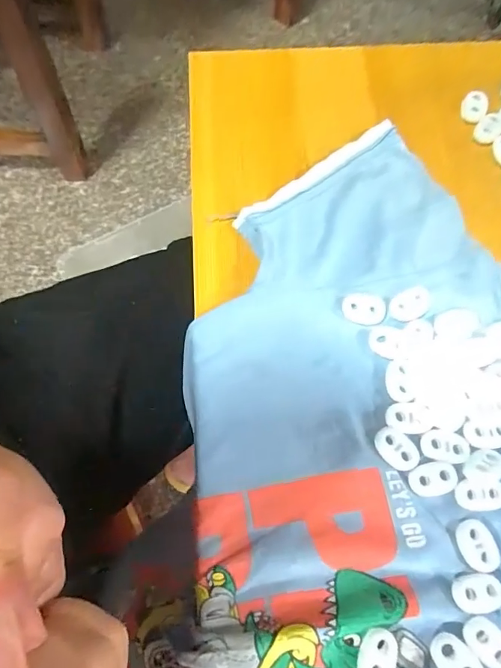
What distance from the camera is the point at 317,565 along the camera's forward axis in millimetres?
195

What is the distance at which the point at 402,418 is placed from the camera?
8.68 inches

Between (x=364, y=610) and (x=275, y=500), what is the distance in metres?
0.058

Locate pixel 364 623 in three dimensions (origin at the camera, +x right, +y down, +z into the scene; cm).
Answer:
(4.8, 12.3, 18.2)

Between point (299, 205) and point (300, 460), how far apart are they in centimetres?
14.5

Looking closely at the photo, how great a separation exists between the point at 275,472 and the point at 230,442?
26 mm

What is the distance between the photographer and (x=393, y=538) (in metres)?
0.200

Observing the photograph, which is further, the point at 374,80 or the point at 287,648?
the point at 374,80

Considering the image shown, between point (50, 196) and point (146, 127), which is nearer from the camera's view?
point (50, 196)

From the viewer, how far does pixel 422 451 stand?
21.7 centimetres

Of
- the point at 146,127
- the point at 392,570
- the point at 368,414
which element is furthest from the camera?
the point at 146,127

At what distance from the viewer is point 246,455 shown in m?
0.213

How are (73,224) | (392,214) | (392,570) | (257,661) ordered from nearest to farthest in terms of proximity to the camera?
(257,661)
(392,570)
(392,214)
(73,224)

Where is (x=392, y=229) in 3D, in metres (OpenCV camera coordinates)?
(0.079, -0.057, 0.261)

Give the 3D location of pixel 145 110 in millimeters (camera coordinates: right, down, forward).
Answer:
(-239, -501, 1049)

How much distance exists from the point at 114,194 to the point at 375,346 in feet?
2.718

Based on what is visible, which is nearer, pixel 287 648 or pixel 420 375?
pixel 287 648

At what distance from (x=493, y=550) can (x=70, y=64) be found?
125.2cm

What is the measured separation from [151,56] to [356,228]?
3.531 ft

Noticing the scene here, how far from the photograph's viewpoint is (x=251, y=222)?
0.845ft

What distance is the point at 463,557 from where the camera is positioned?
200 mm

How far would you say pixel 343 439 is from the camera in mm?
216

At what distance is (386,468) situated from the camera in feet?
0.694
